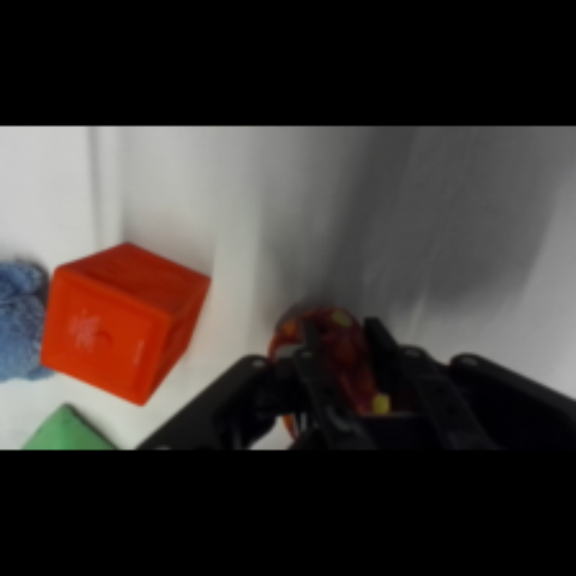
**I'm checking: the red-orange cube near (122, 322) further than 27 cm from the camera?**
No

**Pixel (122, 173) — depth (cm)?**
About 16.7 cm

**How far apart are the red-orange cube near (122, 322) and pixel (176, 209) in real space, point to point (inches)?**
About 2.7 in

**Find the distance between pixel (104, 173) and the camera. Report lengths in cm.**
About 16.9 cm

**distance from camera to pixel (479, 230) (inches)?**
About 6.0 in

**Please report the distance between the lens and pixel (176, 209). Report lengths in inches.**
About 6.7 in

